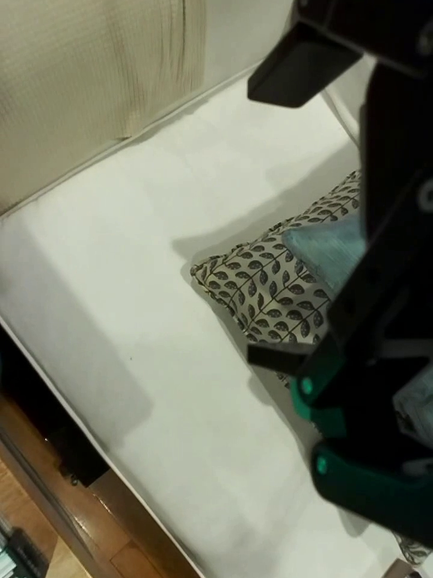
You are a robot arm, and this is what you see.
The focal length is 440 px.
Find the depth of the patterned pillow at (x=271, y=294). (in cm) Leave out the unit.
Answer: 56.0
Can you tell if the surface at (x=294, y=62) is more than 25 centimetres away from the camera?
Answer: nope
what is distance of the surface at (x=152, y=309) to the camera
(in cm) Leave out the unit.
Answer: 62.7
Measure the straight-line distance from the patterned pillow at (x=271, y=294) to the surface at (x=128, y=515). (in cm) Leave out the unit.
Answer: 83.0
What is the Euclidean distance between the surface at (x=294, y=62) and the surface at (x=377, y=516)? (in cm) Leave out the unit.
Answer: 12.4
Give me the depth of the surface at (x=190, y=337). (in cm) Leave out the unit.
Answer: 63.1
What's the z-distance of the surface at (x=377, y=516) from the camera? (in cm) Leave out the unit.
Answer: 8.7
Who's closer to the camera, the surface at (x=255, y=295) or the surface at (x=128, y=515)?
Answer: surface at (x=255, y=295)
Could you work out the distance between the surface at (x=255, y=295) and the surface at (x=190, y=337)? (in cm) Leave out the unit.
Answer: 12.4
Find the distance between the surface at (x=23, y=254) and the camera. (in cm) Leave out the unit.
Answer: 60.2
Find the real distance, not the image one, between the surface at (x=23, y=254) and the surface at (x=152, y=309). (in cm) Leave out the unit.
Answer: 18.9
